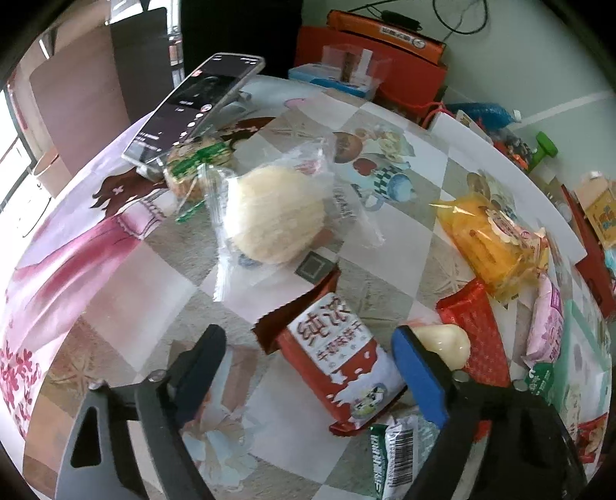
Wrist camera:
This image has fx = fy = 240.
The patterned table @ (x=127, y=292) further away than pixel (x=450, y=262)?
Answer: no
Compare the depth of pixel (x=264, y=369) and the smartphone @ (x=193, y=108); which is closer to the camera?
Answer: pixel (x=264, y=369)
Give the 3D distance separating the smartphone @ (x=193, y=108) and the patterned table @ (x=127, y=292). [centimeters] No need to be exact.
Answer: 17 centimeters
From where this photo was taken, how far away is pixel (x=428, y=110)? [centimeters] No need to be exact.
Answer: 30 centimeters
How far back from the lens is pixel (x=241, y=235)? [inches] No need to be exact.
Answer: 5 inches
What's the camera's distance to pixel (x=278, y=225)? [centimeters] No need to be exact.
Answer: 11 centimeters
